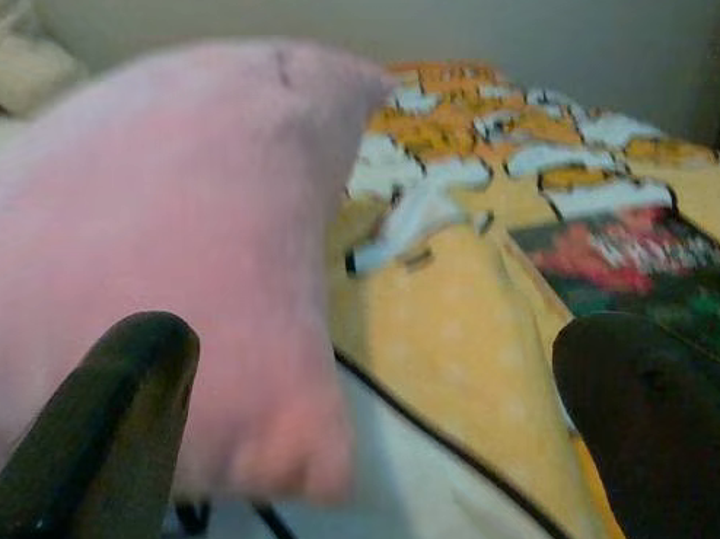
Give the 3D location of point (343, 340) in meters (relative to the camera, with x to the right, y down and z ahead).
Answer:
(-0.008, 0.035, 0.294)

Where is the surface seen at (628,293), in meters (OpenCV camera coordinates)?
(0.175, 0.016, 0.392)

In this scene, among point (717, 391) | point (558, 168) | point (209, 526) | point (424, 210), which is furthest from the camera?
point (558, 168)

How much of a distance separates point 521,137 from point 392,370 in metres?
0.565

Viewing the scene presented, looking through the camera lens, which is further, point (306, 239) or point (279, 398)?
point (306, 239)

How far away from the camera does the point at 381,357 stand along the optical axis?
10.92 inches

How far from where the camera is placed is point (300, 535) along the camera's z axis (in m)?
0.233

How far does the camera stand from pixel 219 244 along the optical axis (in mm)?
216

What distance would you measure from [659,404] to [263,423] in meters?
0.126

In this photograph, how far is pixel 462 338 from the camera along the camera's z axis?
281 millimetres

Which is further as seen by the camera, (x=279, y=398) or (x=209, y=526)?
(x=209, y=526)

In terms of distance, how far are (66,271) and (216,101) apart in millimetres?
130

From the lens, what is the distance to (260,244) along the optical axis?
0.226 metres

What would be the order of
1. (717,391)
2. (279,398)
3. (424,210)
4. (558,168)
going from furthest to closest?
1. (558,168)
2. (424,210)
3. (279,398)
4. (717,391)

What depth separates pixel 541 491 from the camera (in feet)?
0.739

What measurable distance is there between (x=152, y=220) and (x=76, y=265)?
3.1cm

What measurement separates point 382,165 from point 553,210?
0.723ft

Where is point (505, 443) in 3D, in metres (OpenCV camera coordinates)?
(0.058, 0.070, 0.237)

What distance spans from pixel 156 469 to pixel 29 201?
0.632 feet

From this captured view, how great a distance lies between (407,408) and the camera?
0.253 m

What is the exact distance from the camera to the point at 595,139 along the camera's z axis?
73.4cm

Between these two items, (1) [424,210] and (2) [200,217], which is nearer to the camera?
(2) [200,217]

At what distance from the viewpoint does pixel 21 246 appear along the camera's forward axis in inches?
8.36
